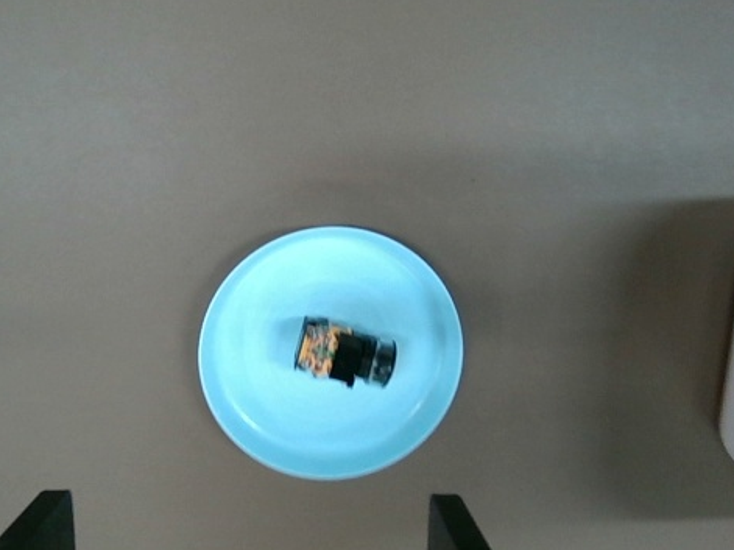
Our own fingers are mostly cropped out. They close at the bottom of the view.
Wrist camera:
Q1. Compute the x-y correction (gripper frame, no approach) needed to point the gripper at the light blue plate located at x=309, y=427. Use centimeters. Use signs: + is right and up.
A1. (2.5, -6.0)

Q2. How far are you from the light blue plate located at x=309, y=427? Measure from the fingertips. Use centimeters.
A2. 29.3

